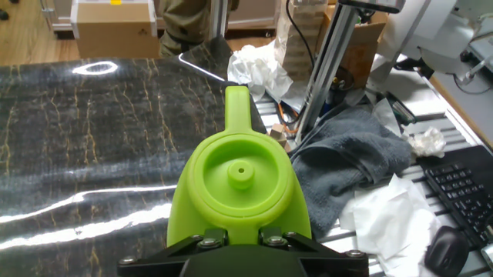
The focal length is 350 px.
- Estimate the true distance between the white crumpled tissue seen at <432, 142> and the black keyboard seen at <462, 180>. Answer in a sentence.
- They're about 0.098 m apart.
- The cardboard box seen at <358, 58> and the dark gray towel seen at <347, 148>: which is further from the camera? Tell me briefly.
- the cardboard box
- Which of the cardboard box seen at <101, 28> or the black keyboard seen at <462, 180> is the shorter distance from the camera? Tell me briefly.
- The black keyboard, it seems.
